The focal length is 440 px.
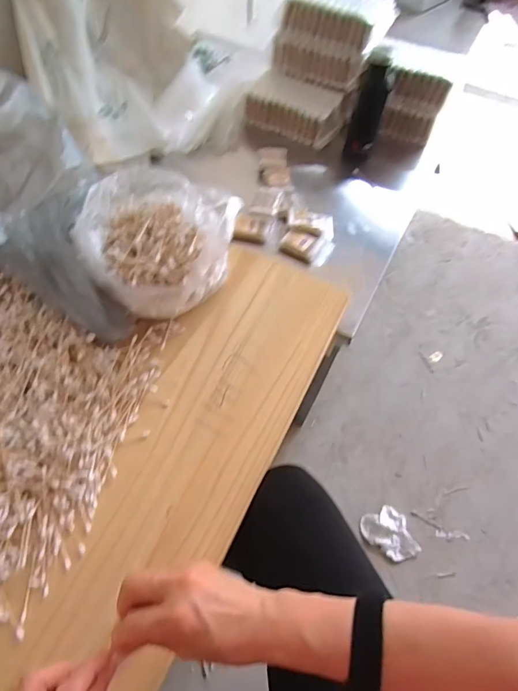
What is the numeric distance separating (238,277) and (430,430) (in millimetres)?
665

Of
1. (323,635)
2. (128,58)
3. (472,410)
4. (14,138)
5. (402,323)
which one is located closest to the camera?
(323,635)

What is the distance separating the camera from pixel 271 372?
62.4 centimetres

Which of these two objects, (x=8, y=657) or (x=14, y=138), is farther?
(x=14, y=138)

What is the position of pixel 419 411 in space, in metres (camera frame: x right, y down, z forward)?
(0.404, 0.166, 1.109)

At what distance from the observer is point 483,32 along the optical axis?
6.652ft

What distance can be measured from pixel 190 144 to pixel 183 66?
0.189 meters

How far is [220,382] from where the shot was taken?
2.026 feet

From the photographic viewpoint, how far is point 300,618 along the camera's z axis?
329mm

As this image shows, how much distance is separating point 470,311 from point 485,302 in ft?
0.179

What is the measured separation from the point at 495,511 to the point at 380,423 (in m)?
0.309

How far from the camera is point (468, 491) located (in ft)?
3.298

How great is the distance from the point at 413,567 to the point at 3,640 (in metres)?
0.778

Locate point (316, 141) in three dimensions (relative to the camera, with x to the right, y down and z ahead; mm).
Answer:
(126, -446, 965)

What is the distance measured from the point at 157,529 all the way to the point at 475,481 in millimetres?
799

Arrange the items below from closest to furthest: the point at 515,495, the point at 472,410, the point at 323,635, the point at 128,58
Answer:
the point at 323,635 → the point at 128,58 → the point at 515,495 → the point at 472,410

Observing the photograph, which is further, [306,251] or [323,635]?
[306,251]

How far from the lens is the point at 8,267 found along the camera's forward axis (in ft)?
2.036

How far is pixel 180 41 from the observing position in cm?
92.1

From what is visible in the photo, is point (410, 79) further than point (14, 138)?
Yes

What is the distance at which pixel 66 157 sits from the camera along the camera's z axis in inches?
27.89

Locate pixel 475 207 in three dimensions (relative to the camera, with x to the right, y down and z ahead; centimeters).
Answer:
(75.3, -48.0, 153.8)

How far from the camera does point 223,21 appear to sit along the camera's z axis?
1410mm
